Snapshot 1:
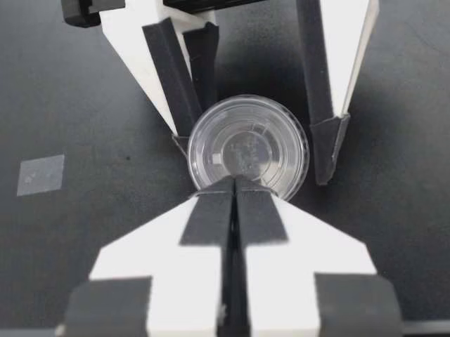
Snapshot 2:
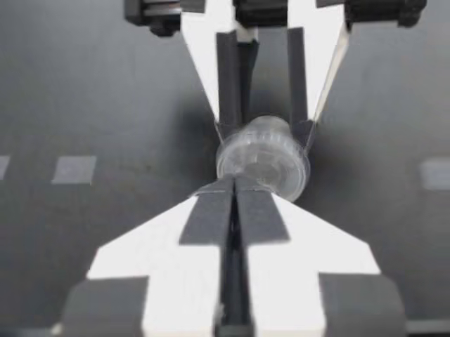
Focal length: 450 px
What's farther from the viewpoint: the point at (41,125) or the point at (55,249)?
The point at (41,125)
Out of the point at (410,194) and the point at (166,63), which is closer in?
The point at (410,194)
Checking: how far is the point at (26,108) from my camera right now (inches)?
11.6 inches
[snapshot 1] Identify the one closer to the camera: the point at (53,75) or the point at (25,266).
The point at (25,266)
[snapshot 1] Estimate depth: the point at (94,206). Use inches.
8.2 inches
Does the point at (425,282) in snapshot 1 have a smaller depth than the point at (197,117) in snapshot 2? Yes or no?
Yes
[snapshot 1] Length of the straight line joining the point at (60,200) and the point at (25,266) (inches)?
1.3 inches
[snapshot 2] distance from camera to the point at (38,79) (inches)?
12.1 inches
